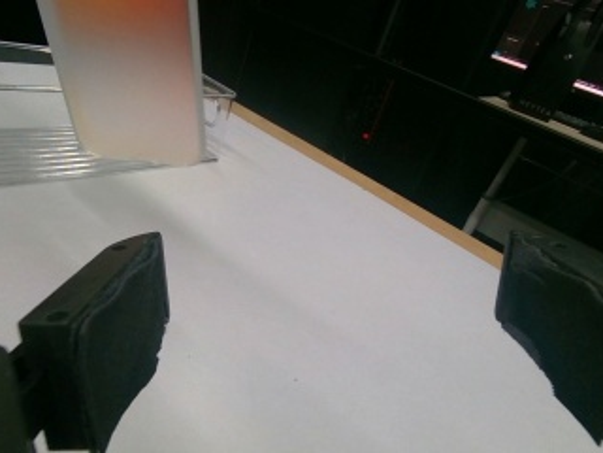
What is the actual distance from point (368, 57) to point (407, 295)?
97.2cm

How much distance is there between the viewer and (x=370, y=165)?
2052 millimetres

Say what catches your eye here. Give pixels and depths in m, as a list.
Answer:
- lid (129, 76): 0.206 m
- ribbed tray (0, 150): 0.324 m

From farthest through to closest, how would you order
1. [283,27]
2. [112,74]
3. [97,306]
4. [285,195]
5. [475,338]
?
1. [283,27]
2. [285,195]
3. [475,338]
4. [112,74]
5. [97,306]

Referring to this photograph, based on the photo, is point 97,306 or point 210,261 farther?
point 210,261

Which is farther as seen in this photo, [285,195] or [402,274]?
[285,195]

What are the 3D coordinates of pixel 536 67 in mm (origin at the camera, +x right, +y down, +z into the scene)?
(638, -433, 1113)

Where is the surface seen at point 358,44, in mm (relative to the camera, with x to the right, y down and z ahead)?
(217, -689, 1548)

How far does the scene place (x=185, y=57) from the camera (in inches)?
7.83

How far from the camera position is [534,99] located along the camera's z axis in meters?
1.139

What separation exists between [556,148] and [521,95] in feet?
0.793

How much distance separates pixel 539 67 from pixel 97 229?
121.8cm

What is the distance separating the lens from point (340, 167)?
60.5cm

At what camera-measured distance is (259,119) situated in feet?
2.225

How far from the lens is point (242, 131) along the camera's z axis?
0.543m

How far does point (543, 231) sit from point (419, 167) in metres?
0.555

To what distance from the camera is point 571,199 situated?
1.610m

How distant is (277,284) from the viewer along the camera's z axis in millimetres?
293
